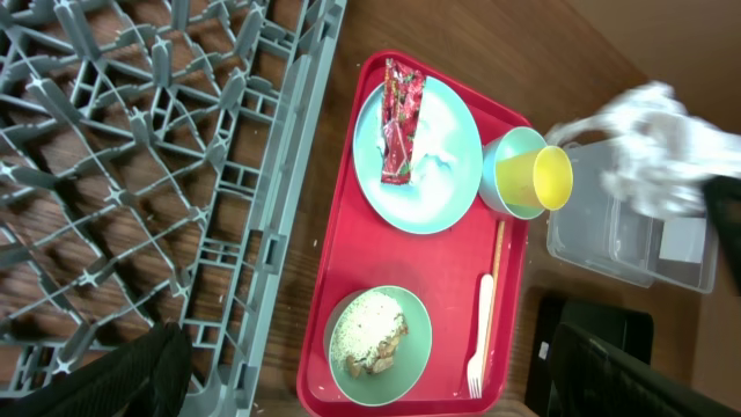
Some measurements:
(1) How far is the rack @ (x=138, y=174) from my fingertips?
Solution: Approx. 30.5 cm
(2) Across and up/down, how far is the bowl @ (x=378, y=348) from where the TCP is pointing?
Solution: Right 0.6 cm and down 24.6 cm
(3) how much do we shift the wrist sideways to center the fingers on the plate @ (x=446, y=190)
Solution: Right 9.3 cm
(4) Determine if the end effector, advanced 63 cm along its pointing direction, would still be short of the fork.
Solution: No
(5) What's the approach distance from the fingertips to the plate?
Solution: Approx. 36.7 cm
(6) gripper has to go right for the wrapper?
Solution: Yes
(7) how far is the cup off the gripper centerline, left or right?
Solution: Right 20.2 cm
(8) Which way to the red tray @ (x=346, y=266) from the tool tip, left or right?
Solution: Left
